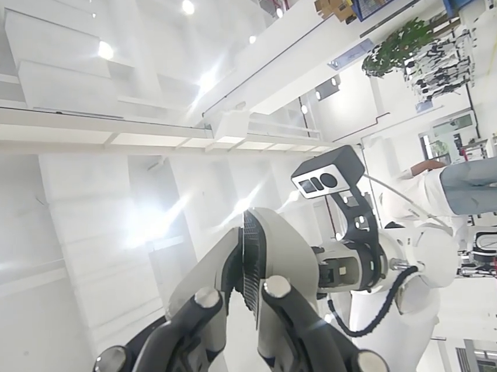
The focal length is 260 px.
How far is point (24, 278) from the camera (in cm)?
413.2
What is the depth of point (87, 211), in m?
4.624
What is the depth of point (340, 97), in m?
6.731
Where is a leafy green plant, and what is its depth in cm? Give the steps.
Pixel: (387, 52)
Endpoints: (388, 36), (409, 60)
Span in pixels = sqrt((409 - 388)^2 + (60 - 36)^2) = 32 px
Real span: about 57.7 cm
Distance from the camera = focal length * real span / span in pixels = 260 * 57.7 / 32 = 468.8 cm
